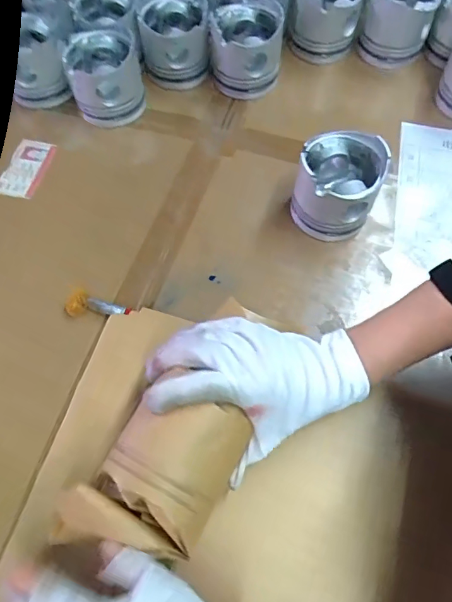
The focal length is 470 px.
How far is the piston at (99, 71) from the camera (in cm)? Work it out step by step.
Opposite edges: (105, 28), (105, 127)
Real span ≈ 13.3 cm
Span in pixels = 127 - 28 = 99 px
Distance = focal length × real span / span in pixels = 470 × 13.3 / 99 = 63.1 cm
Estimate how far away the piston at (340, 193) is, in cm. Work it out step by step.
Opposite edges: (338, 131), (338, 241)
Real span ≈ 12.4 cm
Span in pixels = 241 - 131 = 110 px
Distance = focal length × real span / span in pixels = 470 × 12.4 / 110 = 53.0 cm
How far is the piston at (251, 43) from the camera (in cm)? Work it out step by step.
Opposite edges: (247, 0), (247, 100)
Real span ≈ 13.8 cm
Span in pixels = 100 - 0 = 100 px
Distance = focal length × real span / span in pixels = 470 × 13.8 / 100 = 64.9 cm
